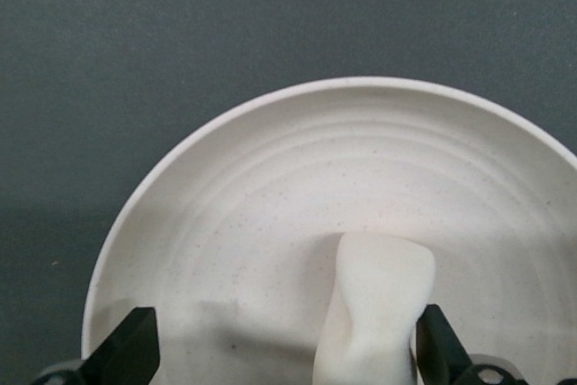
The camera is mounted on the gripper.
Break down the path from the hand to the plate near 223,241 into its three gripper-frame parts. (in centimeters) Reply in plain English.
It needs 2.6 cm to the left, 3.2 cm up and 1.2 cm forward.
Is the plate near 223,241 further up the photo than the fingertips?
Yes.
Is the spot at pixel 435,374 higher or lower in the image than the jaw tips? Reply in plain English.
In the image, the spot at pixel 435,374 appears lower than the jaw tips.
